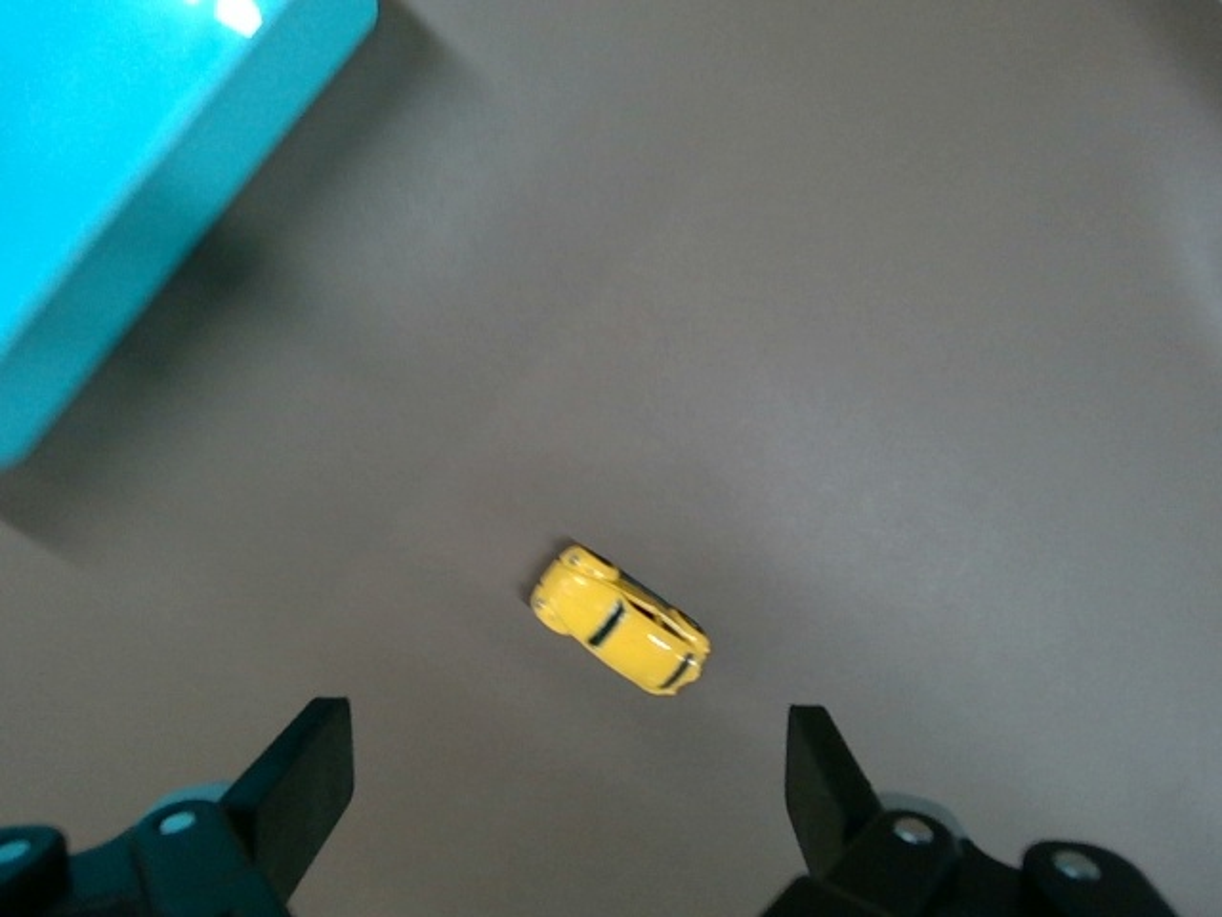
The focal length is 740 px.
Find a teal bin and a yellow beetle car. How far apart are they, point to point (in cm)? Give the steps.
Teal bin: pixel (142, 106), depth ~ 35.1 cm
Yellow beetle car: pixel (587, 600), depth ~ 40.1 cm
Difference in the image plane ~ 32.3 cm
Depth difference = 40.1 - 35.1 = 5.0 cm
Total distance = sqrt(difference in the image plane**2 + depth difference**2) = sqrt(32.3**2 + 5.0**2) = 32.7 cm
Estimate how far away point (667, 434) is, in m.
0.413
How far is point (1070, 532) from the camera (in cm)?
45.6
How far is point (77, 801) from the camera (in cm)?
41.4
